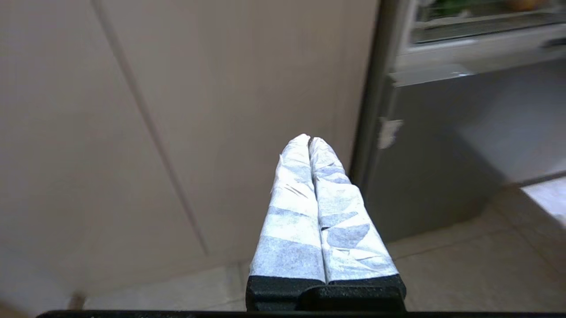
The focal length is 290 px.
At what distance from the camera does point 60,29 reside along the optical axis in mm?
468

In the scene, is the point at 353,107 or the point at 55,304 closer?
the point at 353,107

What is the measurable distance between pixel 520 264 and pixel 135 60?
59.50 inches

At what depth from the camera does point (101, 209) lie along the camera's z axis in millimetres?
785

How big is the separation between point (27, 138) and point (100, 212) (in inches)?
10.97

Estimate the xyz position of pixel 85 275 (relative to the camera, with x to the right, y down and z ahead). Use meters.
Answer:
(-0.690, 0.401, 1.004)

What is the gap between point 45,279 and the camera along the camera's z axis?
93.3cm

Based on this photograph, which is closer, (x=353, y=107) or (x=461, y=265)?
(x=353, y=107)

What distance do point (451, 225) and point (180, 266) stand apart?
1.164m

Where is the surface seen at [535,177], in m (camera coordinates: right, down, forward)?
(1.191, 0.076, 1.344)

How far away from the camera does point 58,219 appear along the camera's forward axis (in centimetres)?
77.1

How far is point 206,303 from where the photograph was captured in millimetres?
1104

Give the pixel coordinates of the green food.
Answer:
(451,5)

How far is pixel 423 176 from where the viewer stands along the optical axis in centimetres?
92.2

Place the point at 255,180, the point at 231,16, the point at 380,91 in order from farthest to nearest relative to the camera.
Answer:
the point at 255,180
the point at 380,91
the point at 231,16

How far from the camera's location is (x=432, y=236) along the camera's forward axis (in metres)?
1.259

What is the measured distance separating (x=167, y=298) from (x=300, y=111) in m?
0.913

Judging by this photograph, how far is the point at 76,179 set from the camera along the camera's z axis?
0.692 m
